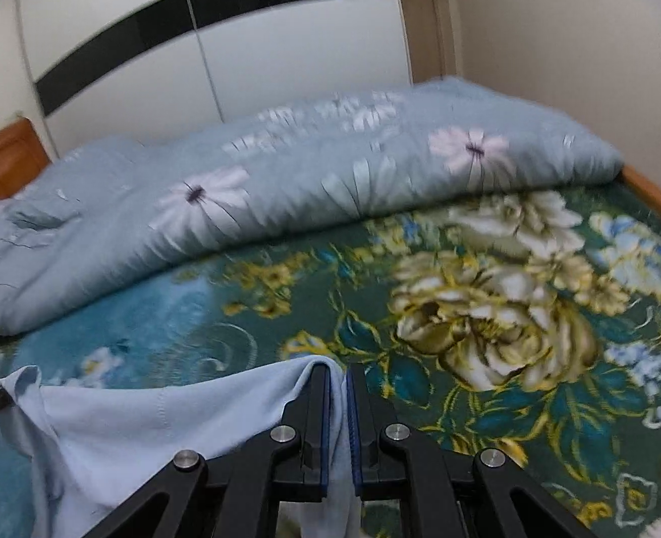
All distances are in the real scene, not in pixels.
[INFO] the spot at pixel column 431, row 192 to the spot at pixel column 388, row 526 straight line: 392 mm.
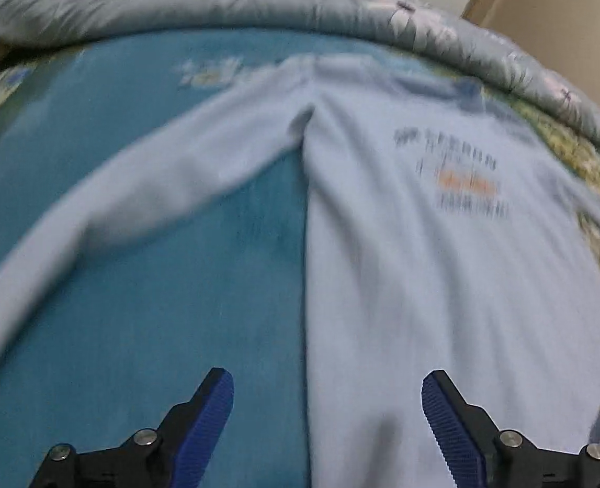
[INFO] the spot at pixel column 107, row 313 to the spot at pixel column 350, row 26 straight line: 522 mm.
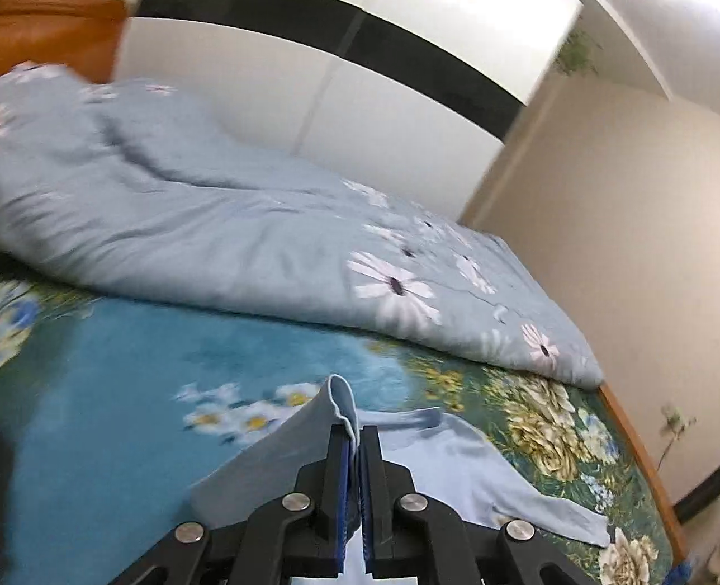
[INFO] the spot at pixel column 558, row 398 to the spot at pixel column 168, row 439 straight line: 846 mm.
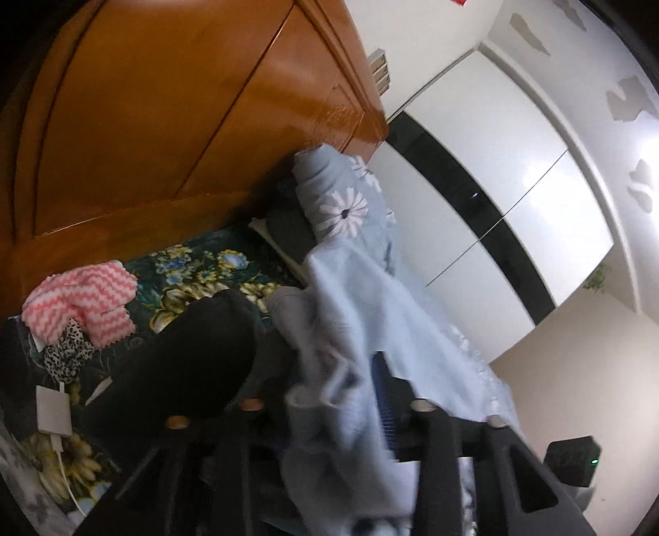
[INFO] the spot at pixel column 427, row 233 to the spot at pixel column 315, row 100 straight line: 1409 mm.
